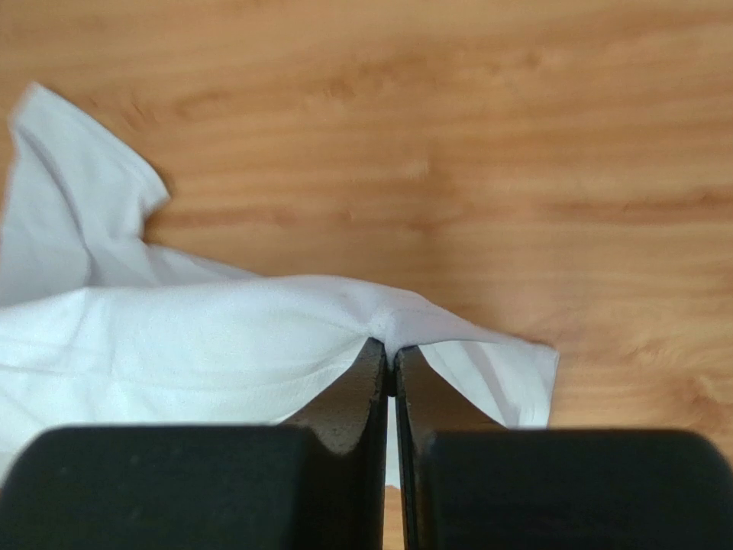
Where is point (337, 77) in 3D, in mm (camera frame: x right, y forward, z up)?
(-23, 391, 156)

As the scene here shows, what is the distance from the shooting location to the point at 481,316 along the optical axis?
1.203 ft

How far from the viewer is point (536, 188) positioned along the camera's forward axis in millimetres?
358

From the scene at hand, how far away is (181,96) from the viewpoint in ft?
1.38

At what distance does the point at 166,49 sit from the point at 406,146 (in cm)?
22.4

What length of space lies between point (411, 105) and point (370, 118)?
0.03m

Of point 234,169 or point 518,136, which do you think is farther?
point 234,169

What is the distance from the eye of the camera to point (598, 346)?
34.8cm

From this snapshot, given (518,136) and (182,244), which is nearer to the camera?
(518,136)

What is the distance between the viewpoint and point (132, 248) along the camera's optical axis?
0.42 metres

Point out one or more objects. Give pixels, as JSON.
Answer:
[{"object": "shirt", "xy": [143, 356]}]

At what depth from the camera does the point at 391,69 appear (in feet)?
1.25

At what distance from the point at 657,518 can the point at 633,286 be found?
360mm

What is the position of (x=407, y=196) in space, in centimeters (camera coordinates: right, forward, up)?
(3.2, 37.9, 6.0)

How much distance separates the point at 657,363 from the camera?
1.114ft

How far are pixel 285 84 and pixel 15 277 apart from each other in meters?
0.29

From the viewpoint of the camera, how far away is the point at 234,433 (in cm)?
3.4

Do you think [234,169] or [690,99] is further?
[234,169]
